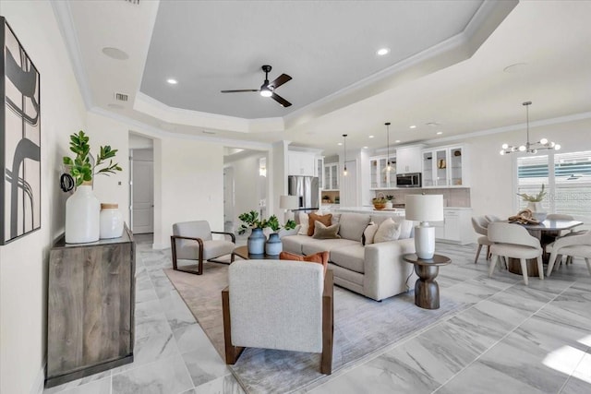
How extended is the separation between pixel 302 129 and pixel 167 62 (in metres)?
3.05

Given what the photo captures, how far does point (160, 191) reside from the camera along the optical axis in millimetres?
5969

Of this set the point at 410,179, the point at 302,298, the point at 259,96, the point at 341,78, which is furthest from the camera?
the point at 410,179

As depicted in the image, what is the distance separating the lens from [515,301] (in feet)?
10.3

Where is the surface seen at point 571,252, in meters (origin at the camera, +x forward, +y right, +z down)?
(3.85, 3.90, 0.78)

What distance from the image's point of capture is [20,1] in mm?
1394

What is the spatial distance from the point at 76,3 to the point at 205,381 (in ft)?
9.43

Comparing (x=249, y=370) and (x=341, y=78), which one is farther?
(x=341, y=78)

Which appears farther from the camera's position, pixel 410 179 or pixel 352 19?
pixel 410 179

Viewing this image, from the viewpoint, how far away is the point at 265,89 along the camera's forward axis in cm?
347

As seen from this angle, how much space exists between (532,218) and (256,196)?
6797 millimetres

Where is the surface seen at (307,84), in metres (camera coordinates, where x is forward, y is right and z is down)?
(4.16, 0.18, -1.72)

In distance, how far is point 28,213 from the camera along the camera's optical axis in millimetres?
1407

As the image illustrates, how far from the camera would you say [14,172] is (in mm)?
1229

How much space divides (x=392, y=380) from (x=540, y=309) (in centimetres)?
224

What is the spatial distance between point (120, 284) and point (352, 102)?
3.78 m

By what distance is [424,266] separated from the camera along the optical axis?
115 inches

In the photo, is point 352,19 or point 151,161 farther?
point 151,161

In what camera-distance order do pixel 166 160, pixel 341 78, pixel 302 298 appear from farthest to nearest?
1. pixel 166 160
2. pixel 341 78
3. pixel 302 298

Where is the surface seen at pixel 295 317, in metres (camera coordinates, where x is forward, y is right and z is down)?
(1.83, 0.00, 0.81)

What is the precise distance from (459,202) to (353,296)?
207 inches

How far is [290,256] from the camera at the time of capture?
2.08m

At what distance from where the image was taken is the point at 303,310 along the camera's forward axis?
1.82m
